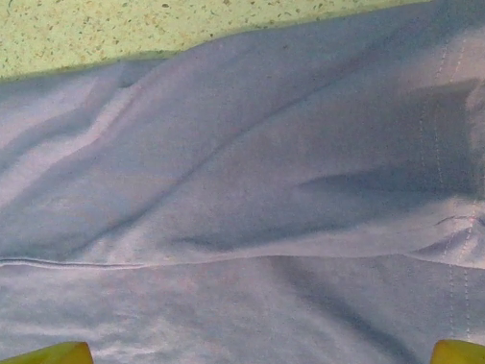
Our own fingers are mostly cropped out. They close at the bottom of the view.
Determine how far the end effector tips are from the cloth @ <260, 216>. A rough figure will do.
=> 12 centimetres
